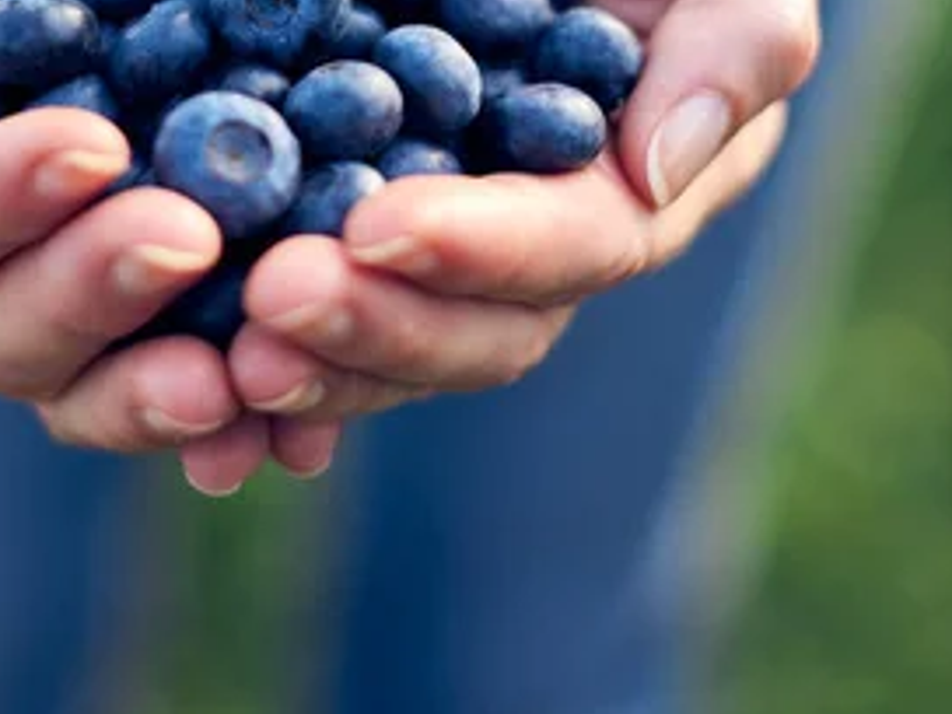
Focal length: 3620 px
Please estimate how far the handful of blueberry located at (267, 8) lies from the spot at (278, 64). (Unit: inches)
Roughly 0.3 in
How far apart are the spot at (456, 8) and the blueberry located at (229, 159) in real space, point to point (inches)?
Roughly 1.7 in
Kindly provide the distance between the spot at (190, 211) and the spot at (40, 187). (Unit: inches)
Roughly 0.7 in
